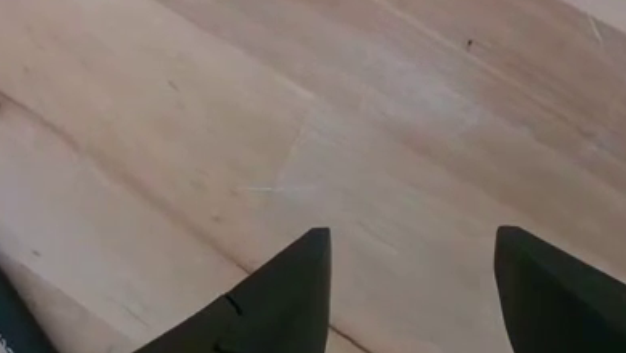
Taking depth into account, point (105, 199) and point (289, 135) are 59 millimeters apart.
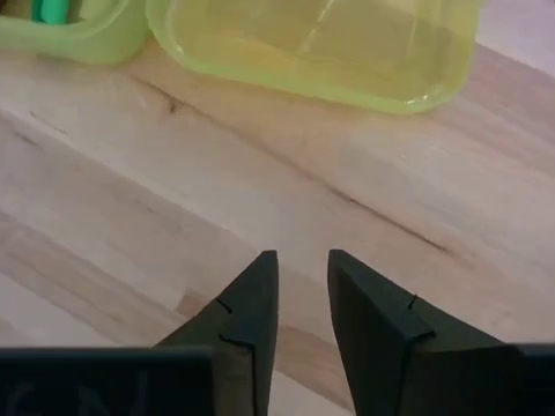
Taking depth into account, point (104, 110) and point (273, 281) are 148 millimeters apart.
